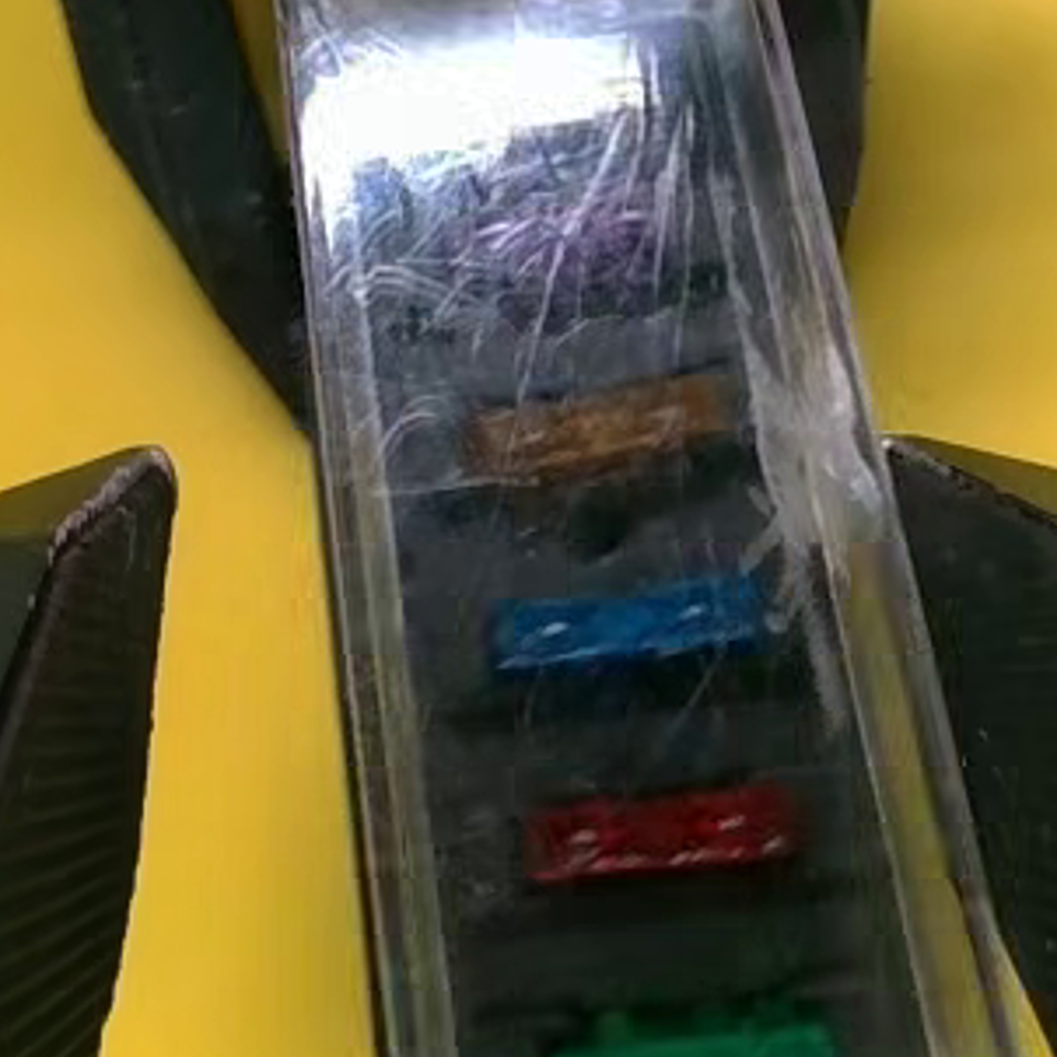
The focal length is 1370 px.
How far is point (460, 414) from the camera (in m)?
0.103
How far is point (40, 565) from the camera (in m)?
0.081
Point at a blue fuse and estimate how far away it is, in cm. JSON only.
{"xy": [694, 617], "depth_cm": 9.6}
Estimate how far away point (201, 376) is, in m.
0.141
